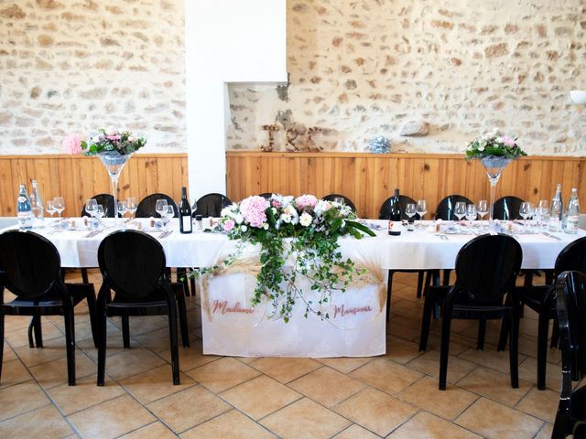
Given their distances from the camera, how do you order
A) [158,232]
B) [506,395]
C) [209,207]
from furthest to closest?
1. [209,207]
2. [158,232]
3. [506,395]

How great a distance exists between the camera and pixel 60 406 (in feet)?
8.66

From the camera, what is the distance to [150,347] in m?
3.39

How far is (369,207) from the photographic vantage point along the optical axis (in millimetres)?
5344

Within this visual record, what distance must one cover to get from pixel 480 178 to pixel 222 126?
2817 millimetres

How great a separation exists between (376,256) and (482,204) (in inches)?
43.3

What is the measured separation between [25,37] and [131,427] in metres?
4.42

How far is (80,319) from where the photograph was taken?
154 inches

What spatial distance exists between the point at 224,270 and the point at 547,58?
170 inches

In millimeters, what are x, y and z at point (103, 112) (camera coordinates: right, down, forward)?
(-2033, -1147, 5227)

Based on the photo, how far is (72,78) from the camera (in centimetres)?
516

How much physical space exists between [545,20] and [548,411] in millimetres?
4229

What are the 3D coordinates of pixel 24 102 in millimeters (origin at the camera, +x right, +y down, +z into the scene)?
(-2868, -1246, 5188)

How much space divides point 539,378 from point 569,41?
3.96 meters

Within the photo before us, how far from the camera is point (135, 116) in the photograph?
17.2 feet

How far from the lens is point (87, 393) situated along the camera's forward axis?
277cm

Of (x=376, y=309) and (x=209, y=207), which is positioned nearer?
(x=376, y=309)

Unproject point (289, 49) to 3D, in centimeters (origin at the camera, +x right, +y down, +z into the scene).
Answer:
(-3, -181, 518)

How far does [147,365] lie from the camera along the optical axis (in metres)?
3.12

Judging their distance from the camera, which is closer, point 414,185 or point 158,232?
point 158,232

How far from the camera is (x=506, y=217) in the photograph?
4465 mm

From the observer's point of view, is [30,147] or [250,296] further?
[30,147]

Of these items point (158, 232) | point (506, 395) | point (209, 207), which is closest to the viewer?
point (506, 395)
